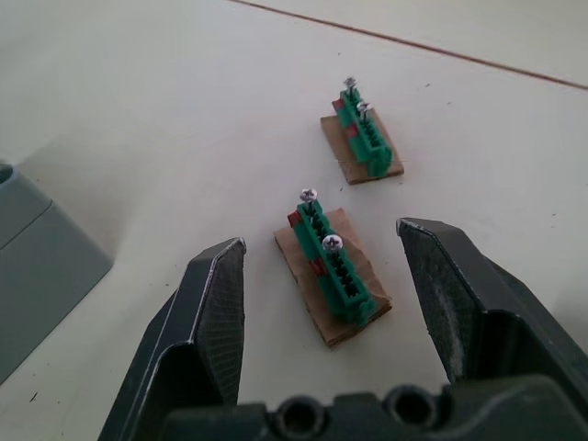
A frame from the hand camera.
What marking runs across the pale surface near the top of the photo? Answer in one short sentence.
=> A thin reddish-brown line runs across it.
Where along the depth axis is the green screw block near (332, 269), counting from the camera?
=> about 0.111 m
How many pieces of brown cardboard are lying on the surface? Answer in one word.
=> Two
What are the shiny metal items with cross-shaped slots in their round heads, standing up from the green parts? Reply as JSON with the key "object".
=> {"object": "screws"}
